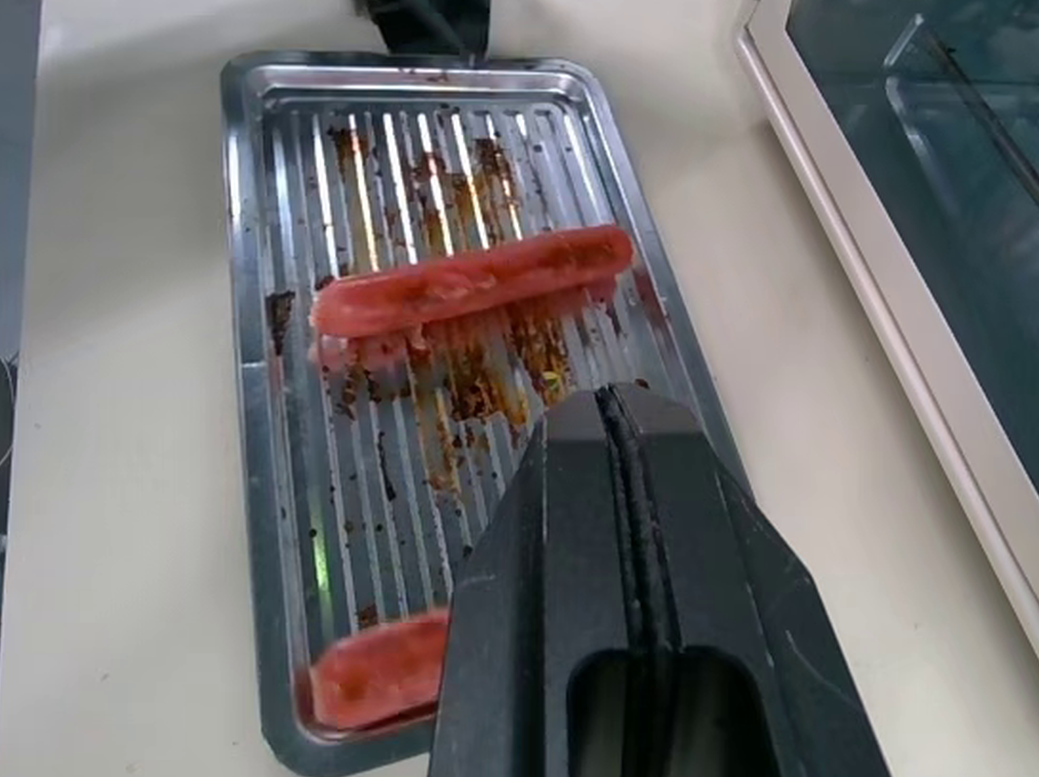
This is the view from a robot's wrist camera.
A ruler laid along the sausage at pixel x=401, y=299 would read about 4.4 inches.
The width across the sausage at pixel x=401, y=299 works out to 0.8 inches.
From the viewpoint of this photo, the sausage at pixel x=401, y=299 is 9.1 inches away.
